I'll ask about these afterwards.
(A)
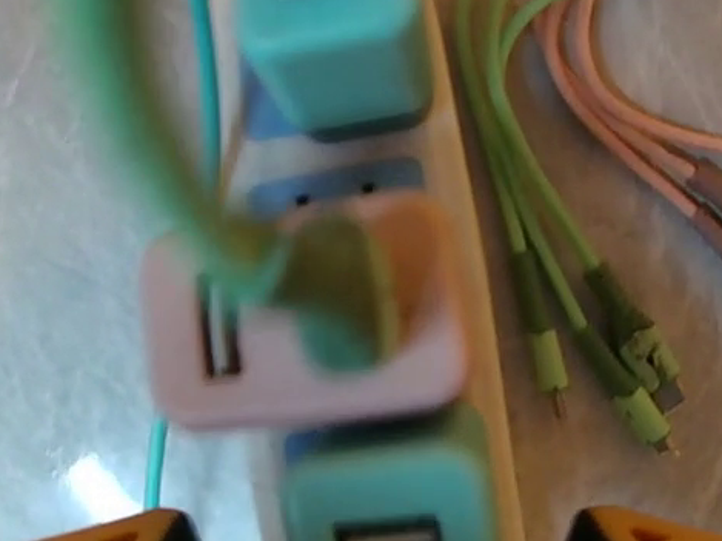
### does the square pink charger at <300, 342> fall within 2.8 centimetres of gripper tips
No.

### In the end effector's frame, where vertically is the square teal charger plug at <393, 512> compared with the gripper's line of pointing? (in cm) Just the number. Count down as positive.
-2.1

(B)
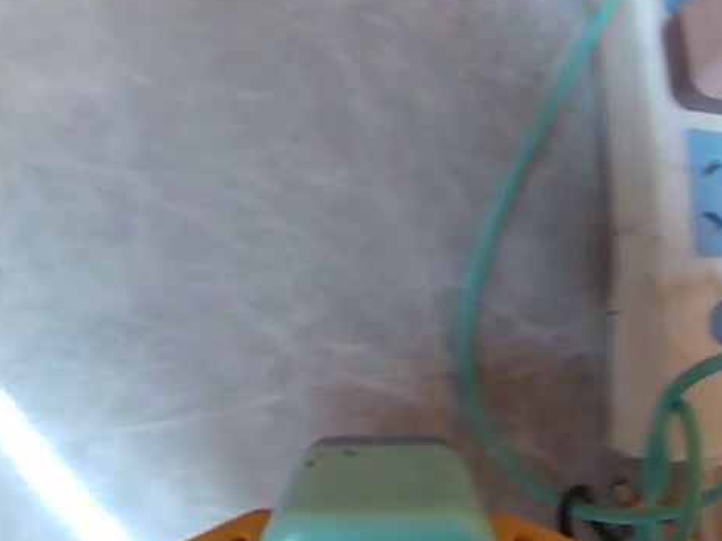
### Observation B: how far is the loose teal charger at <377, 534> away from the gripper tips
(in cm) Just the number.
3.2

